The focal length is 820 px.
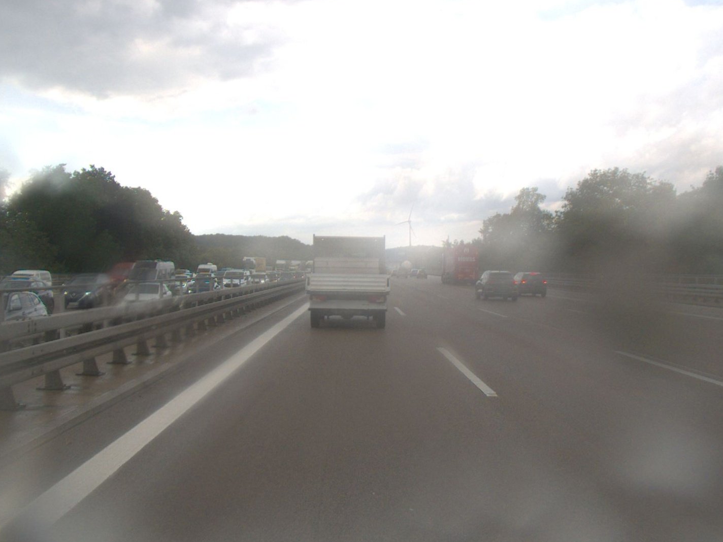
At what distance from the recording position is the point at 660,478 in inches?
243

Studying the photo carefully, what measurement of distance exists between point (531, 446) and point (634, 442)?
3.32ft

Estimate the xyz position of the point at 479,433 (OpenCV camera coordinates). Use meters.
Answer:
(1.12, 1.46, 7.76)

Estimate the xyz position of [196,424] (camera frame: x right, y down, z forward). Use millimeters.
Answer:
(-1625, 1437, 8091)

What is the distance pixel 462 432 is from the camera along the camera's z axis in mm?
7847

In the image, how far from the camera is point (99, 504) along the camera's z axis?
5475 mm

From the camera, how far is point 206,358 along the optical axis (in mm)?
14045

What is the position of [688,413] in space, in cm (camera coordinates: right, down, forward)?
(362, 150, 905)

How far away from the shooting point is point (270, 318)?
25275mm

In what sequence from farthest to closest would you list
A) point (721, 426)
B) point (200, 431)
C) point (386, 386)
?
point (386, 386)
point (721, 426)
point (200, 431)

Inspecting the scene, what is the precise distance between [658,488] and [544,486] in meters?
0.80

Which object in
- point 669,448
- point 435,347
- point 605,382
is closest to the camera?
point 669,448

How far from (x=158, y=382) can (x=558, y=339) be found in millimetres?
10474

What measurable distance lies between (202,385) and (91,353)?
5.13ft

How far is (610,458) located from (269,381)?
213 inches

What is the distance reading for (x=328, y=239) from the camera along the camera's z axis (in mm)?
21433

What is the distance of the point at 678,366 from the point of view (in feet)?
44.6

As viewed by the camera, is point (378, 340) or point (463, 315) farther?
point (463, 315)

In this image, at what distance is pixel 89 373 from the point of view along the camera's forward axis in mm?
10728

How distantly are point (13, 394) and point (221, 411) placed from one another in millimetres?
2073

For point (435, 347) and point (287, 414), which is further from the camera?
point (435, 347)

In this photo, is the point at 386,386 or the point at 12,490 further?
the point at 386,386

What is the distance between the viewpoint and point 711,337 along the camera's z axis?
1974 cm
